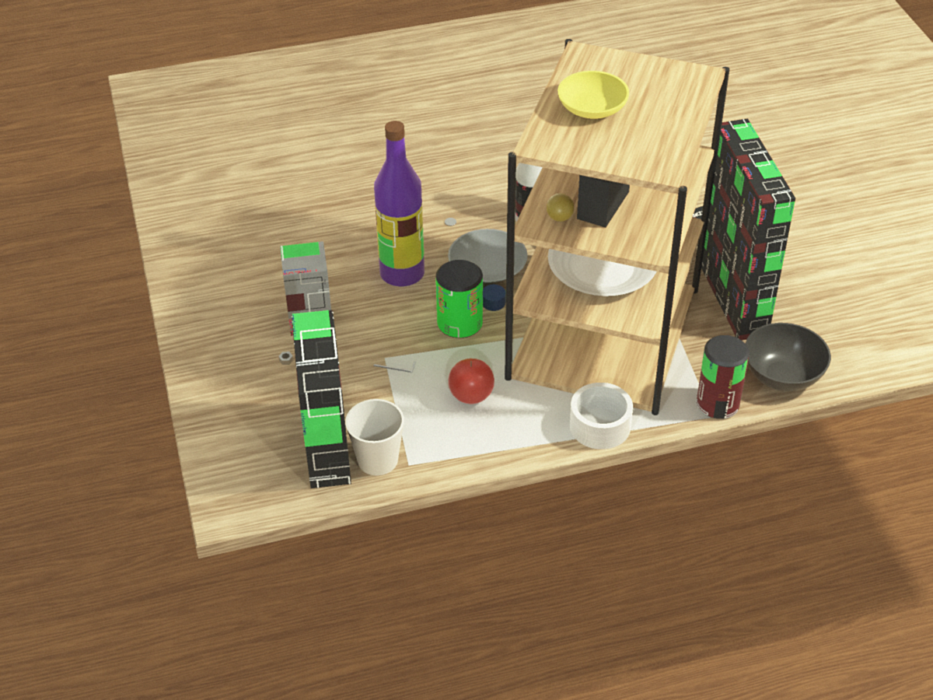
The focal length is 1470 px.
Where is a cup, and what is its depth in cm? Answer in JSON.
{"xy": [375, 435], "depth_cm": 219.2}
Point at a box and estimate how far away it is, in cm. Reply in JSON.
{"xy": [321, 398], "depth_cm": 201.8}
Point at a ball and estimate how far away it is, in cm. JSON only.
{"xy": [560, 207], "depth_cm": 208.1}
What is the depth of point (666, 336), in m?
2.125
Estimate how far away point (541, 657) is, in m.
3.028
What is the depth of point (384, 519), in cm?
328.3
